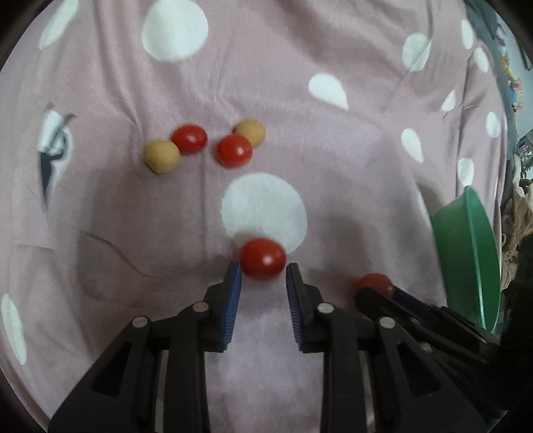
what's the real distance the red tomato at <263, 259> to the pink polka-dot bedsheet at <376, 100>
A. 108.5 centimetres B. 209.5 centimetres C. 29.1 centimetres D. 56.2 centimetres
C. 29.1 centimetres
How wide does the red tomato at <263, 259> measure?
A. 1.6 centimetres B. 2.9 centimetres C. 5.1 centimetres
B. 2.9 centimetres
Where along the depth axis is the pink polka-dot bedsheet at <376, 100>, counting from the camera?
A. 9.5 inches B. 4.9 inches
A. 9.5 inches
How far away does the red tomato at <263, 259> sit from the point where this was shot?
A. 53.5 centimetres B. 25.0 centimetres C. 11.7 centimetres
C. 11.7 centimetres
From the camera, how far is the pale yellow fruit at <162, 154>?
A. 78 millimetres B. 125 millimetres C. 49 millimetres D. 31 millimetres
B. 125 millimetres
